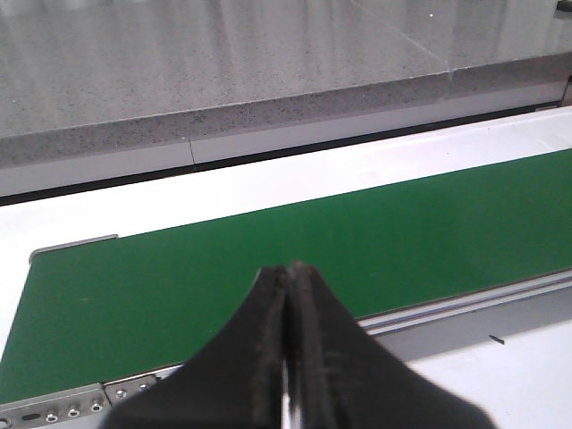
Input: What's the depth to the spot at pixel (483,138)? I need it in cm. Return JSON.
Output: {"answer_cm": 65.2}
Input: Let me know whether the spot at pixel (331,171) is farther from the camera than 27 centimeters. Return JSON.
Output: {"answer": true}
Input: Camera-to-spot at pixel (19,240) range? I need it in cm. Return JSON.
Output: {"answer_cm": 52.3}
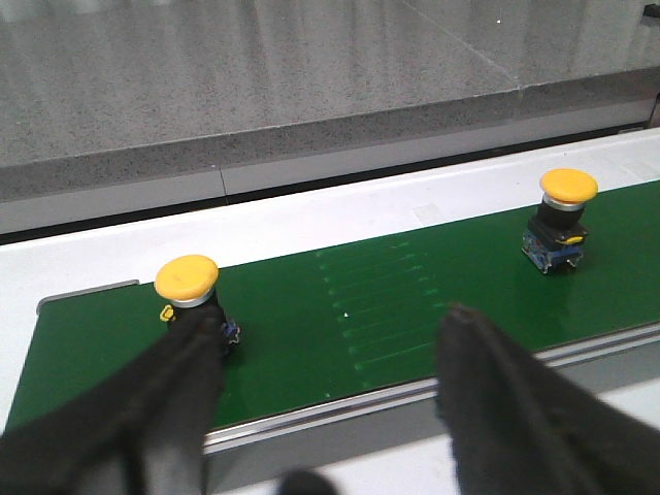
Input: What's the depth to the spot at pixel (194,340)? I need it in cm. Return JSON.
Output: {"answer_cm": 9.9}
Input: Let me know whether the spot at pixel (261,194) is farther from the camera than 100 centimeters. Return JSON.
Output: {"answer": false}
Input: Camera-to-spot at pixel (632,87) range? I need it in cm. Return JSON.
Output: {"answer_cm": 65.2}
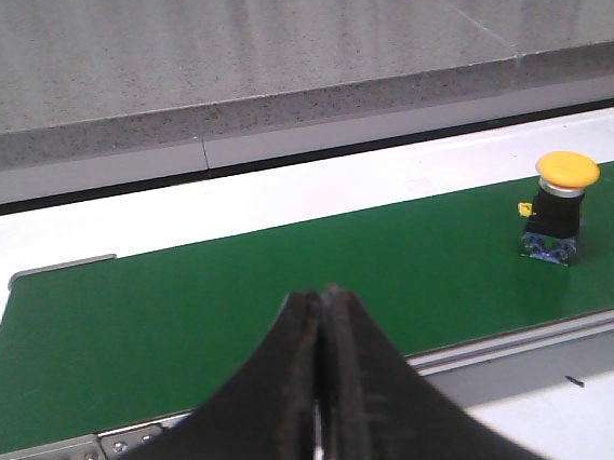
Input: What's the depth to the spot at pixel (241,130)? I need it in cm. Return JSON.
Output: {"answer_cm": 58.7}
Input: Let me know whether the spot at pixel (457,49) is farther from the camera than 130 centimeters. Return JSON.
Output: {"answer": false}
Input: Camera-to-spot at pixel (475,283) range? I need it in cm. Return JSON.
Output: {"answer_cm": 36.6}
